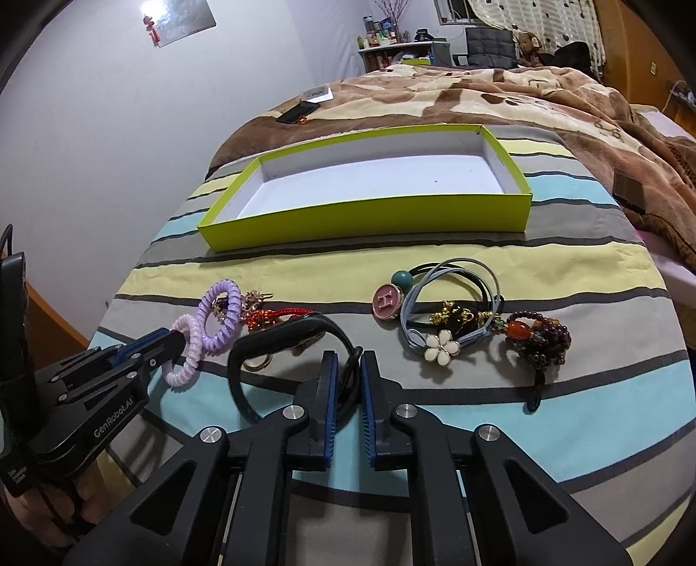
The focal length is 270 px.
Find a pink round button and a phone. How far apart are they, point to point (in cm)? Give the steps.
Pink round button: at (387, 297), depth ≈ 14.7 cm
Phone: at (303, 109), depth ≈ 75.5 cm
Difference in the image plane ≈ 65.3 cm
Depth difference = 75.5 - 14.7 = 60.8 cm
Straight-line distance = √(difference in the image plane² + depth difference²) = √(65.3² + 60.8²) = 89.2 cm
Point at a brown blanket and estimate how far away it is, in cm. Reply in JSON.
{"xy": [387, 89], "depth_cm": 77.5}
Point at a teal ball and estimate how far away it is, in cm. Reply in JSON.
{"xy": [402, 280], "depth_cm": 15.0}
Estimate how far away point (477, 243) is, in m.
0.163
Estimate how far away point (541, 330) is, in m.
0.097
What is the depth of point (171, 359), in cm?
16.1
